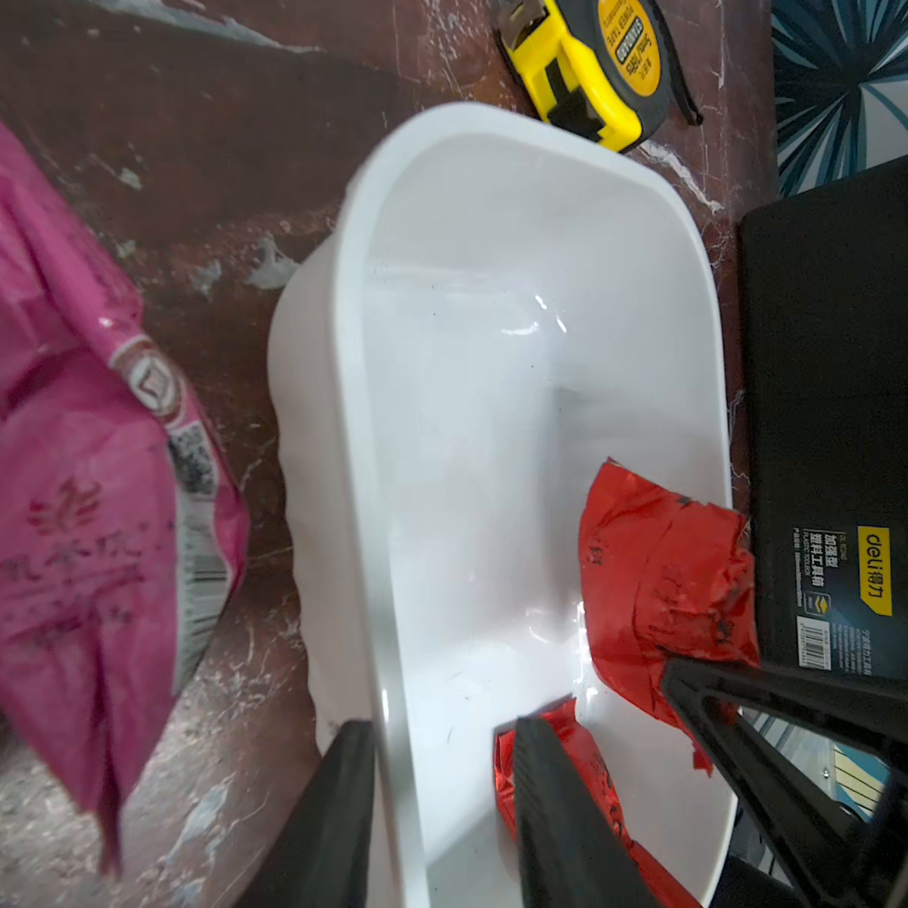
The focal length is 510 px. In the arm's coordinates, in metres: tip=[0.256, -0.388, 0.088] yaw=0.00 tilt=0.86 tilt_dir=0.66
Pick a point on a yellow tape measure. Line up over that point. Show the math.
Yellow tape measure: at (588, 51)
Going straight down, the gripper lands at: (276, 640)
Offset right in the image ~ 0.106 m
Offset up in the image ~ 0.195 m
Image right, in the arm's axes = (cos(yaw), sin(yaw)) = (cos(0.00), sin(0.00)) = (1.000, 0.000)
Image up, in the arm's axes = (-sin(yaw), cos(yaw)) = (0.000, 1.000)
Move = offset right * image right + offset up * image up = 0.106 * (1.000, 0.000) + 0.195 * (0.000, 1.000) = (0.106, 0.195) m
New position = tip + move = (0.256, -0.388) + (0.106, 0.195) = (0.362, -0.193) m
Distance to move = sqrt(0.106**2 + 0.195**2) = 0.222 m
Lined up already (within 0.02 m)? 0.222 >= 0.02, so no
